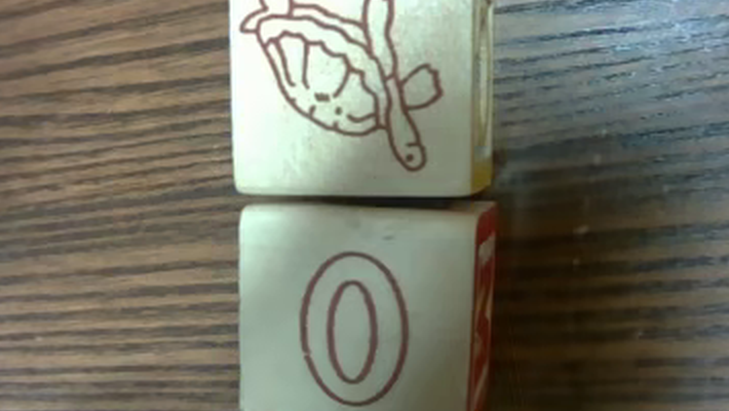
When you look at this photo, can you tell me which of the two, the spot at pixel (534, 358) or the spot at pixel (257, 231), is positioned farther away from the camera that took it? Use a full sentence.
Seen from the camera, of the spot at pixel (534, 358) and the spot at pixel (257, 231) the further one is the spot at pixel (534, 358).
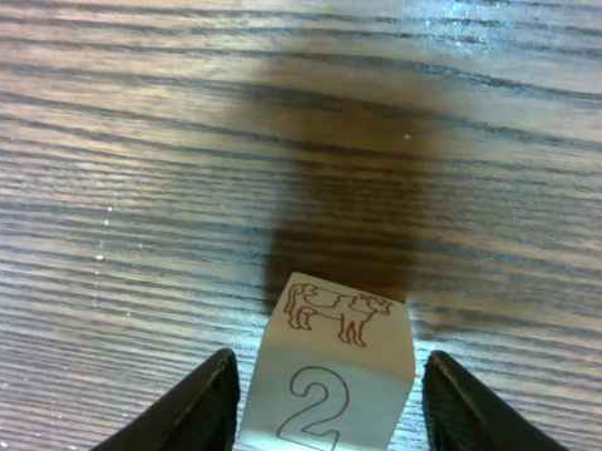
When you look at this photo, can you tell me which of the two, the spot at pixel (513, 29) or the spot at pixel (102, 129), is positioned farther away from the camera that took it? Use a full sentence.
Seen from the camera, of the spot at pixel (513, 29) and the spot at pixel (102, 129) the further one is the spot at pixel (102, 129).
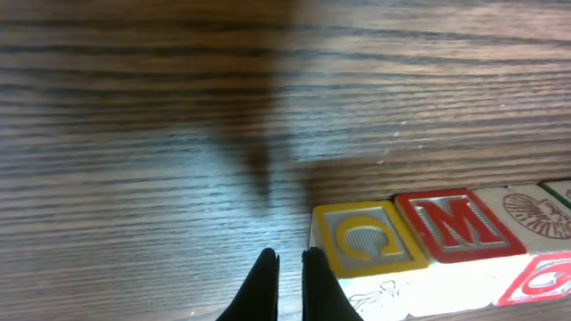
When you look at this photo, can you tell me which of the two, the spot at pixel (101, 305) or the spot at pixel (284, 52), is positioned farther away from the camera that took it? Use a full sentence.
Seen from the camera, of the spot at pixel (101, 305) and the spot at pixel (284, 52) the further one is the spot at pixel (101, 305).
